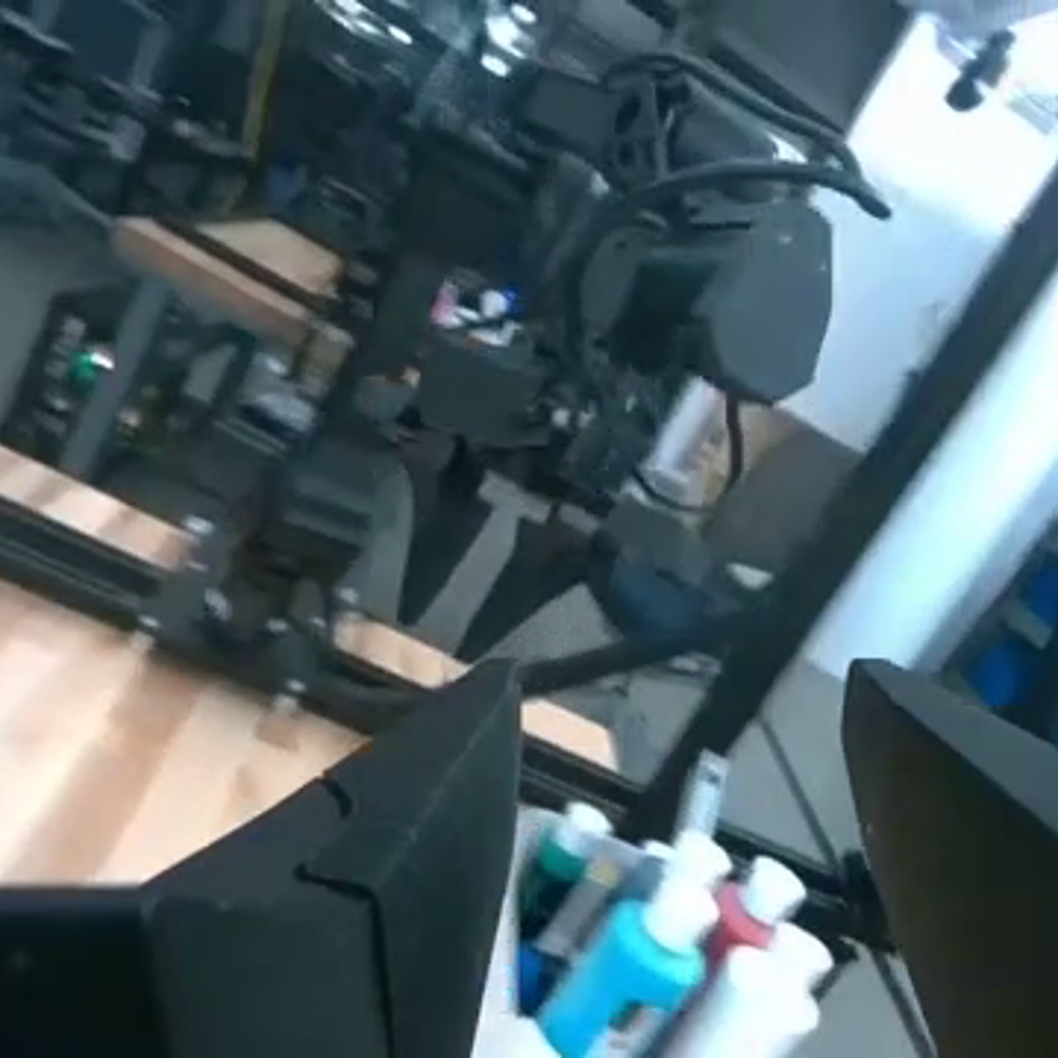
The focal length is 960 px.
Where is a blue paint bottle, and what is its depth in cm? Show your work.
Pixel: (639, 971)
Opposite edges: (593, 943), (681, 1007)
Size in pixels = sqrt((681 - 593)**2 + (1007 - 943)**2) = 109 px
Real size ~ 4.8 cm
Depth = focal length * real size / size in pixels = 960 * 4.8 / 109 = 42.3 cm
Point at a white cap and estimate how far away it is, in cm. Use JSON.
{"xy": [774, 891], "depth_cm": 49.5}
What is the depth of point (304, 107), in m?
3.981
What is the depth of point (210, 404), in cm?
278.5
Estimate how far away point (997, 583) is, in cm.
458.0
